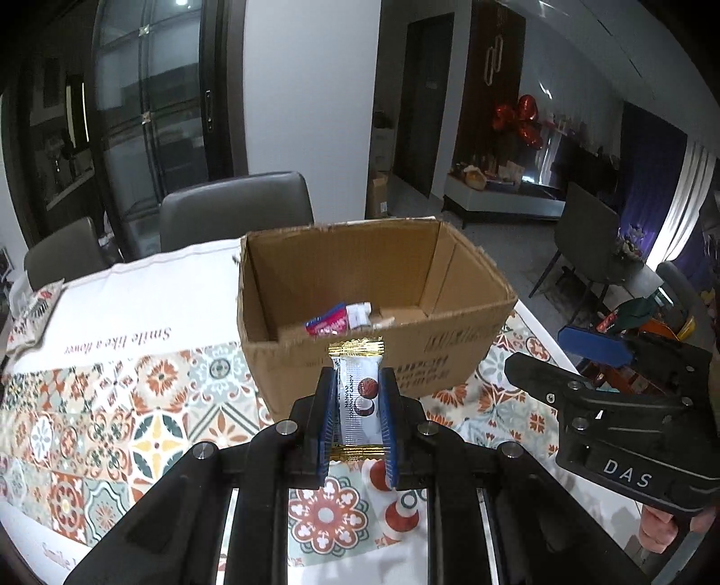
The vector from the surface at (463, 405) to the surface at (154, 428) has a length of 14.8 inches.
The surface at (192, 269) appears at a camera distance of 18.1 inches.
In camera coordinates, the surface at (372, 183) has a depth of 53.8 inches.
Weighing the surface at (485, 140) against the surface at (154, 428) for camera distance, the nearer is the surface at (154, 428).
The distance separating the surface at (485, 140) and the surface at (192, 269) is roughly 101.6 inches.
